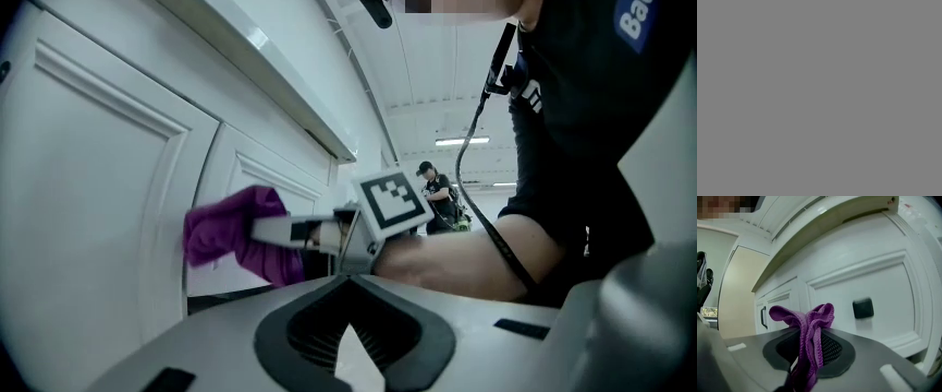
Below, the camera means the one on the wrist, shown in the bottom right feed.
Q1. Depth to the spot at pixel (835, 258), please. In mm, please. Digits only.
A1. 138

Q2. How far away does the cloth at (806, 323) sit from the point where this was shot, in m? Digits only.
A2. 0.085

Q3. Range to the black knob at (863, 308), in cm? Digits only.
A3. 9.6

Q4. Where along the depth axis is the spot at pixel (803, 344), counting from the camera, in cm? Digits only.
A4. 7.9

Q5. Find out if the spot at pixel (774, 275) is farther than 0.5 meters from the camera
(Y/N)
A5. N

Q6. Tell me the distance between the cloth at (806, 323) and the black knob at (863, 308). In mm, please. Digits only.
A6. 87

